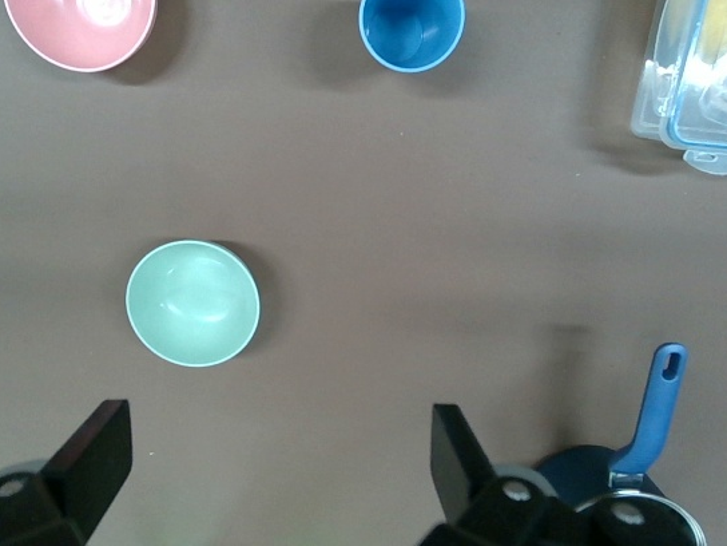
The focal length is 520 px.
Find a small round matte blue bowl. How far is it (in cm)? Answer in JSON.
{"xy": [193, 299], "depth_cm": 56.1}
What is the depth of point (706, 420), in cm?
59.9
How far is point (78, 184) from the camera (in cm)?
54.6
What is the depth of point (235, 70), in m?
0.517
